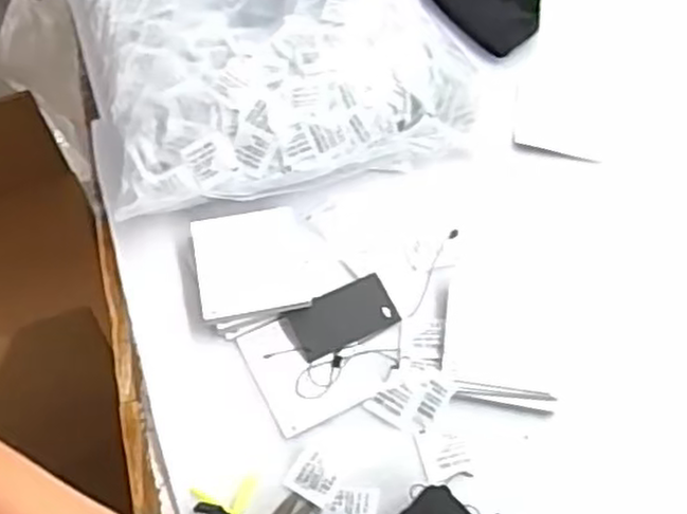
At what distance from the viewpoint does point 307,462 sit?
1.922ft

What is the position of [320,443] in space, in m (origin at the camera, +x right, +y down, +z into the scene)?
(-0.018, 0.147, 0.596)

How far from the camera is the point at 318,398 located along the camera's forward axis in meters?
0.618

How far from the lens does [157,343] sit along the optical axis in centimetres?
65.5

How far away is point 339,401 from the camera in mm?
618

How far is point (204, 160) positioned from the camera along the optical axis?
684mm

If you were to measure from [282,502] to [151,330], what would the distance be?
194 millimetres

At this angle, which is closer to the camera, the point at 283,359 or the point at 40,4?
the point at 283,359

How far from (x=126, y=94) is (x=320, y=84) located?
7.17 inches

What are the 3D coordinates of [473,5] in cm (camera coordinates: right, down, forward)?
(14.6, -28.1, 85.0)

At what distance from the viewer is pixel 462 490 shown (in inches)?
22.81

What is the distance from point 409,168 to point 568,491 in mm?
325

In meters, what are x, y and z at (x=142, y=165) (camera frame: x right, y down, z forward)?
(-0.180, -0.082, 0.684)

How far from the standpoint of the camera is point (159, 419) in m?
0.616

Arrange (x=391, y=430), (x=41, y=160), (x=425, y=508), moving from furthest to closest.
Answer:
(x=41, y=160), (x=391, y=430), (x=425, y=508)

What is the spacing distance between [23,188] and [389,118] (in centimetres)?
72.4

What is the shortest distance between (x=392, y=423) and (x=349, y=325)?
0.094m

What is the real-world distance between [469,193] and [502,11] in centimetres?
24.0

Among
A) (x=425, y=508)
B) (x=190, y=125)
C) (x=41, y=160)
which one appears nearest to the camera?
(x=425, y=508)

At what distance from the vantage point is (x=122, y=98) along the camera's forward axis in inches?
28.38

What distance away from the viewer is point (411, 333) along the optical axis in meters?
0.650

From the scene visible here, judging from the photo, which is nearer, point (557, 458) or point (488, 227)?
point (557, 458)

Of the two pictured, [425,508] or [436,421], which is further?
[436,421]
